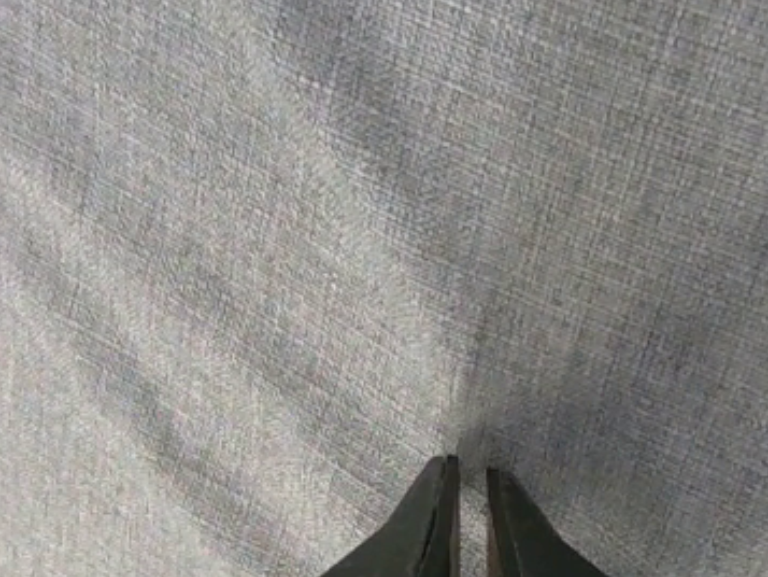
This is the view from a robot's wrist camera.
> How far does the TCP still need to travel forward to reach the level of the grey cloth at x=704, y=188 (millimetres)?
16 mm.
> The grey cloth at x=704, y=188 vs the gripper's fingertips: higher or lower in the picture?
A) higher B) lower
A
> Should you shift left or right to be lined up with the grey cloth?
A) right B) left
A
